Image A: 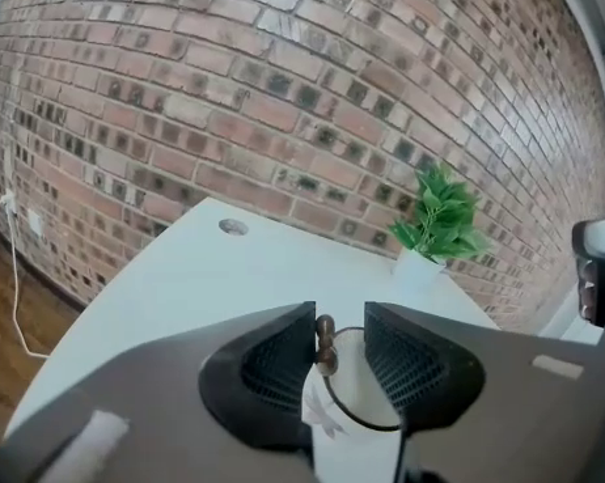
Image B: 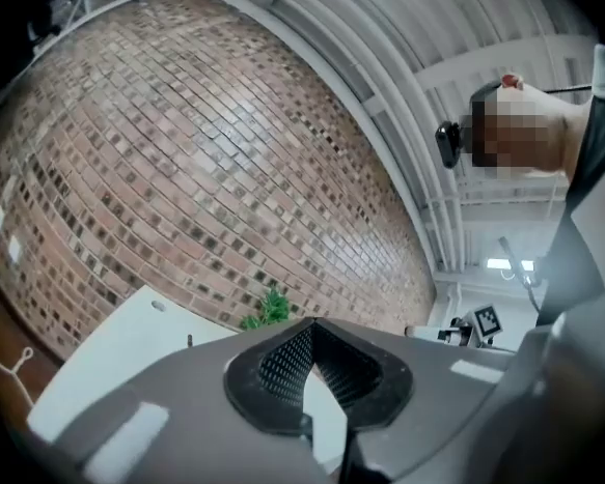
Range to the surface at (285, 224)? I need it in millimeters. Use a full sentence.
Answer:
In this image, the depth of the surface at (285, 224) is roughly 769 mm.
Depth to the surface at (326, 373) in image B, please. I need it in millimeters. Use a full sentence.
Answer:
The camera sees the surface at (326, 373) in image B at a depth of 86 mm.
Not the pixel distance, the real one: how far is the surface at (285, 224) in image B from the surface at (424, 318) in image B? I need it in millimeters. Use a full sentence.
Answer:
The distance separating the surface at (285, 224) in image B and the surface at (424, 318) in image B is roughly 3104 mm.
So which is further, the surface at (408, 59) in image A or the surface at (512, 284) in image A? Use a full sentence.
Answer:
Comparing the surface at (512, 284) in image A and the surface at (408, 59) in image A, the more distant object is the surface at (512, 284) in image A.
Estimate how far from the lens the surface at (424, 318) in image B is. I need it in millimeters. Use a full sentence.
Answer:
Along the camera's viewing axis, the surface at (424, 318) in image B is 2229 mm out.
